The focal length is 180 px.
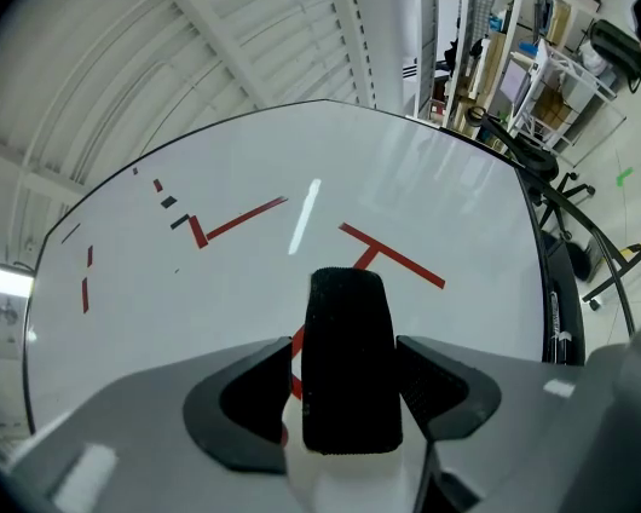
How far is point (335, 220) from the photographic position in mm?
204

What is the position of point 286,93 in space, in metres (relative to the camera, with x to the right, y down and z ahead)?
(-0.444, -1.828, 1.652)

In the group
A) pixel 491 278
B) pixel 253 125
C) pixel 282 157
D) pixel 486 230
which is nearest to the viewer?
pixel 491 278

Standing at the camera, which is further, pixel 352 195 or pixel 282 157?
pixel 282 157

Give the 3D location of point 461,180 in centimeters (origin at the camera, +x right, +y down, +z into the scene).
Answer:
(27.4, -15.1, 28.0)

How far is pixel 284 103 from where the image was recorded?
1.728 m

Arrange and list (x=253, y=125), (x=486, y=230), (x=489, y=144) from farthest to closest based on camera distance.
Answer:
(x=489, y=144) → (x=253, y=125) → (x=486, y=230)

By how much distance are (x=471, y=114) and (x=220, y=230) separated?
5.715 feet

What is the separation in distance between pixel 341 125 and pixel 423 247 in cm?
45.3

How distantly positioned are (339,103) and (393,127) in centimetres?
38.7

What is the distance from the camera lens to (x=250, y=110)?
1.525 meters

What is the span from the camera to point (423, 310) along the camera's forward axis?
5.46 inches

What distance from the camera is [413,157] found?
325 mm

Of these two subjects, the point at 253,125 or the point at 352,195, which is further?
the point at 253,125

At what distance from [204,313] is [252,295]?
0.044 metres

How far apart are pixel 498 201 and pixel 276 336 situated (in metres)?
0.425

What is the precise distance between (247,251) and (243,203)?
81mm

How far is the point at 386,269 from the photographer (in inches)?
6.47

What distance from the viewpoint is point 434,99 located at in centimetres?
195.9

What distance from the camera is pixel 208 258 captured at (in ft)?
0.574

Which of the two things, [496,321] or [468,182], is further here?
[468,182]

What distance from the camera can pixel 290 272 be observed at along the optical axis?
164mm

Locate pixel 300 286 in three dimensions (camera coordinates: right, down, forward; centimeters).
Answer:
(-1.7, 2.5, 15.6)
